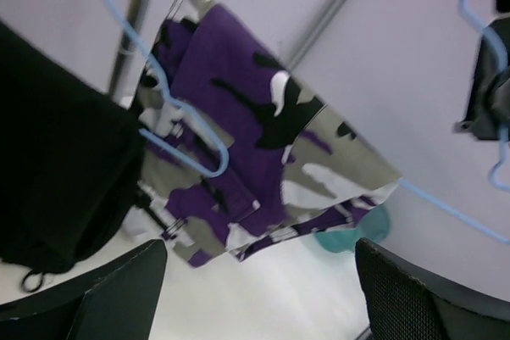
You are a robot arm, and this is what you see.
Question: How much farther forward along the approach axis is the camouflage trousers at (259, 144) than the fingertips (cm)?
Answer: 17.3

